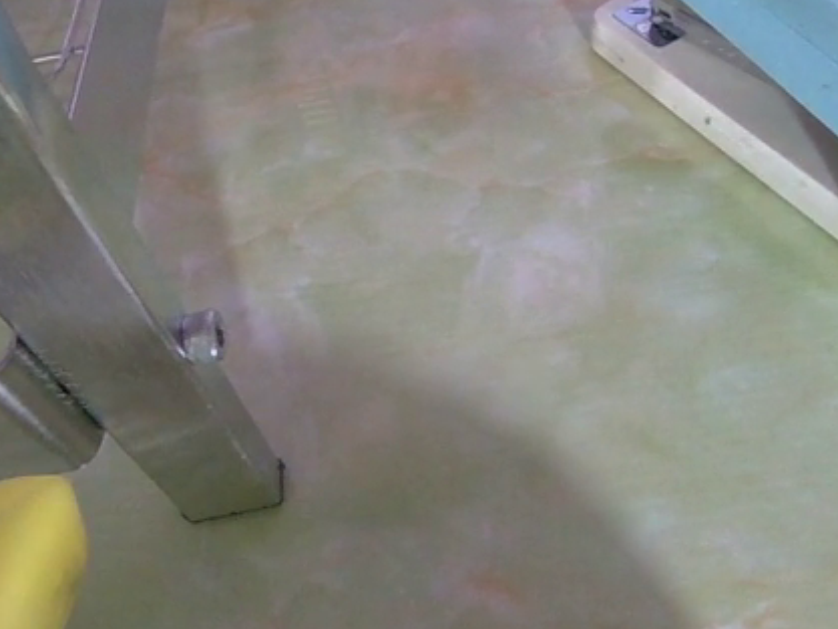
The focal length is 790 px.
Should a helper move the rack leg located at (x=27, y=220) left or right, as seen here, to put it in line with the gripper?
right
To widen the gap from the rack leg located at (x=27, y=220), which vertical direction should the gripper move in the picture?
down
